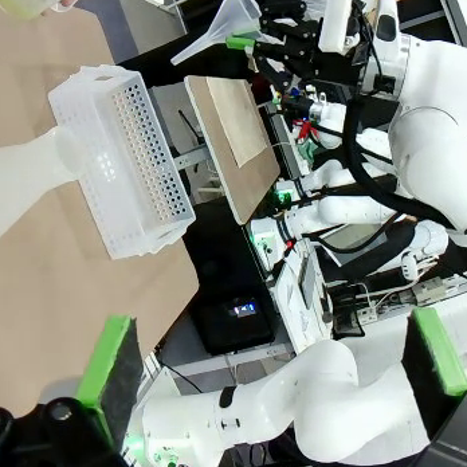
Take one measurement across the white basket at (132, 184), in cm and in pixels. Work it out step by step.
True size ≈ 29.1 cm
Edge pixels: (86, 67), (157, 250)
Size in pixels = √((157 - 86)² + (250 - 67)²) = 196 px
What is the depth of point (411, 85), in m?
0.567
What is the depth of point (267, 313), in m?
2.774
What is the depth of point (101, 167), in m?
0.742
